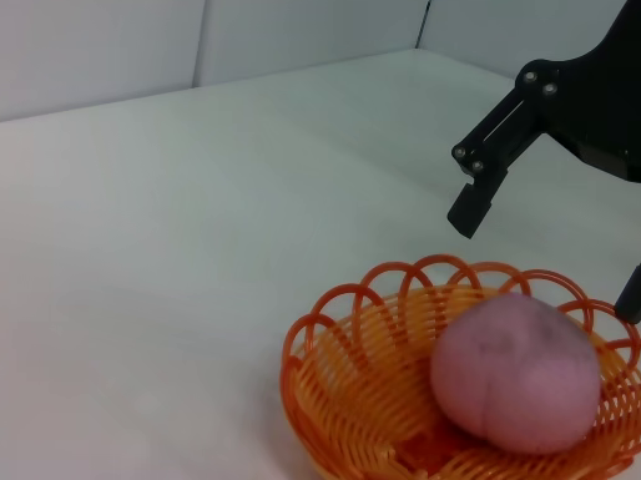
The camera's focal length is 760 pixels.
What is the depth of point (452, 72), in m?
0.820
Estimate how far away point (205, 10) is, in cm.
56.9
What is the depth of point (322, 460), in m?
0.249
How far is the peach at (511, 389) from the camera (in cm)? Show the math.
True span ≈ 5.5 cm
Edge pixels: (487, 440), (551, 306)
Apparent span = sqrt((551 - 487)^2 + (440 - 306)^2) = 148 px
Distance = focal length * true span / apparent span = 760 * 5.5 / 148 = 28.2 cm
